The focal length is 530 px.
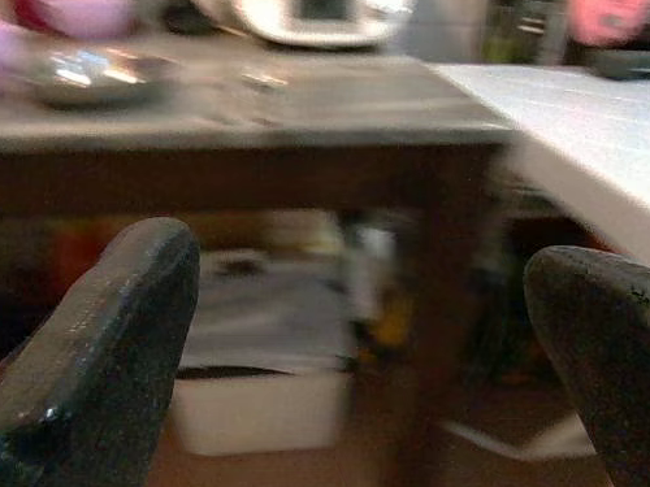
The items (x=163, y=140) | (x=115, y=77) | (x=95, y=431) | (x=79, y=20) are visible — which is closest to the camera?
(x=95, y=431)

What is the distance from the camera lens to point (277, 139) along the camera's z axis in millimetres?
469

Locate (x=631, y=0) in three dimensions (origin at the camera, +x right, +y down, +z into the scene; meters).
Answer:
(0.448, -0.356, 0.743)

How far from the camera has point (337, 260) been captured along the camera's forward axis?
3.599ft

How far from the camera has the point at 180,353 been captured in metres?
0.095

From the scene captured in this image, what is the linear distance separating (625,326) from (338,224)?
1100 millimetres

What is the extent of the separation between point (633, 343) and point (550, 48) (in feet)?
2.829

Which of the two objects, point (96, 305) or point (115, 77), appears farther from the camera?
point (115, 77)

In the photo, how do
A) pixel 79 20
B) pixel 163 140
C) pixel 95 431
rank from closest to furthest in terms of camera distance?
1. pixel 95 431
2. pixel 163 140
3. pixel 79 20

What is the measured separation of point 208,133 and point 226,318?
535 mm

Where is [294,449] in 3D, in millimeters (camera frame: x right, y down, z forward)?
(-57, 389, 1017)

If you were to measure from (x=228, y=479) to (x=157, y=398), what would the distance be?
3.192ft

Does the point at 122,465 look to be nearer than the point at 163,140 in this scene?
Yes

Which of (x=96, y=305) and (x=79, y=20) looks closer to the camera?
(x=96, y=305)

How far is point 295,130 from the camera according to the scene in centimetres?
46.6

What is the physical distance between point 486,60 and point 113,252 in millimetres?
1054

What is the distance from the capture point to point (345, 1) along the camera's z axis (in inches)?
31.63

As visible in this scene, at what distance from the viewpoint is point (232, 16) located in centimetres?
100.5

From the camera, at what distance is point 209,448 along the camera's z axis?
100.6 cm

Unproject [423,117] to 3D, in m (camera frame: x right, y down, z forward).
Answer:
(0.094, -0.121, 0.500)

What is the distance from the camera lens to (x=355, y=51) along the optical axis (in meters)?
0.825

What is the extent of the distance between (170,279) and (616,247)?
363 millimetres

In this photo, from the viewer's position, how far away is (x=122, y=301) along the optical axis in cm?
7.1
